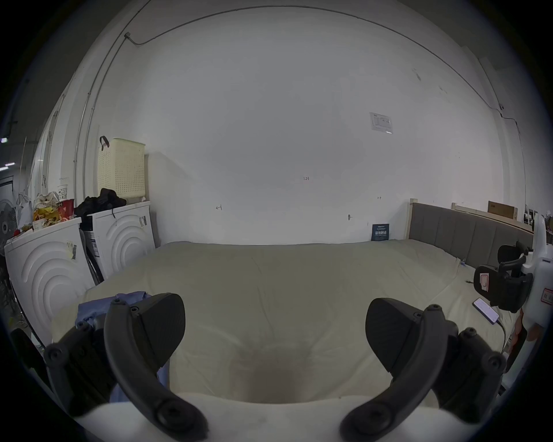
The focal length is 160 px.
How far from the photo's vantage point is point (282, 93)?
989 millimetres

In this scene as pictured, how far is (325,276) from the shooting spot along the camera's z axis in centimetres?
68.4

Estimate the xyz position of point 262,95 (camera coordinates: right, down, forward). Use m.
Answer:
(-0.109, -0.955, 0.995)

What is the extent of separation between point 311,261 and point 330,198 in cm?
52.2

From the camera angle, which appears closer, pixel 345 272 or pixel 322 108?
pixel 345 272

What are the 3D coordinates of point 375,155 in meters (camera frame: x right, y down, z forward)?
(0.770, -0.520, 1.067)

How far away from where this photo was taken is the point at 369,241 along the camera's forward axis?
1.149 meters

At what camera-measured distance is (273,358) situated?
0.304 m

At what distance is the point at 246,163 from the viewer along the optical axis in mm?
1105

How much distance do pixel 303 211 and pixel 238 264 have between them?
1.945 ft

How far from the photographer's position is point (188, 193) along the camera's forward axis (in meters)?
1.151

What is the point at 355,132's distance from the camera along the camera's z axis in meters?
1.041

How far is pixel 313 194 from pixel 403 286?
821 mm

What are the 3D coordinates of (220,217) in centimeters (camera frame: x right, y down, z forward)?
(-42.4, -3.0, 117.9)

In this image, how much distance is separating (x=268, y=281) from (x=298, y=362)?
1.276 ft

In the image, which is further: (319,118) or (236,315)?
(319,118)

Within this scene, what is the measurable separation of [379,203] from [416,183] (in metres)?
0.477

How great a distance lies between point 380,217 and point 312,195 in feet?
2.010

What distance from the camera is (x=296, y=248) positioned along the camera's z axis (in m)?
1.050

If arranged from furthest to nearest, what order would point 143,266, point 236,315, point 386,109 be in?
point 386,109 → point 143,266 → point 236,315

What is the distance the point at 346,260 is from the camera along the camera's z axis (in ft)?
2.759

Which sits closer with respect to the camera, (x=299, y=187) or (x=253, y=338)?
(x=253, y=338)

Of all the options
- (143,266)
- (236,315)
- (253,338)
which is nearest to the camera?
(253,338)
